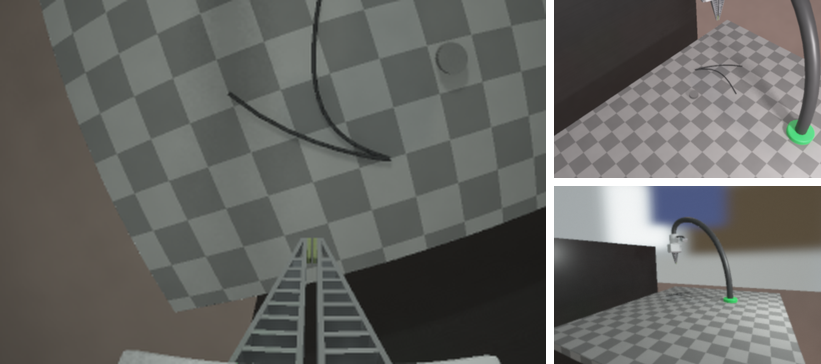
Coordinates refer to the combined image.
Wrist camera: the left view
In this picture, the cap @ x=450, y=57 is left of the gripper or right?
Right.
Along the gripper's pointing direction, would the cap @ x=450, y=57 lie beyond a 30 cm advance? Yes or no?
No.
